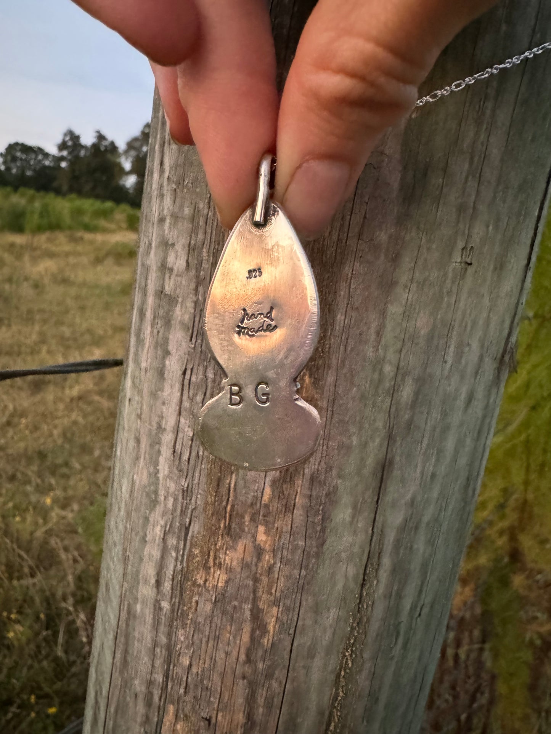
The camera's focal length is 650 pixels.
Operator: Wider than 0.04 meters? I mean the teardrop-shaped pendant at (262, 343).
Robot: no
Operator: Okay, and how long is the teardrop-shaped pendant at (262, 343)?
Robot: About 0.053 meters, I think.
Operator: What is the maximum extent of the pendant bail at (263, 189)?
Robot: My estimate is 0.012 meters.
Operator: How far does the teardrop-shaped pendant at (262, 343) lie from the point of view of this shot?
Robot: It's roughly 0.110 meters from the lens.
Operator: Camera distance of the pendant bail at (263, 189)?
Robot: About 0.101 meters.
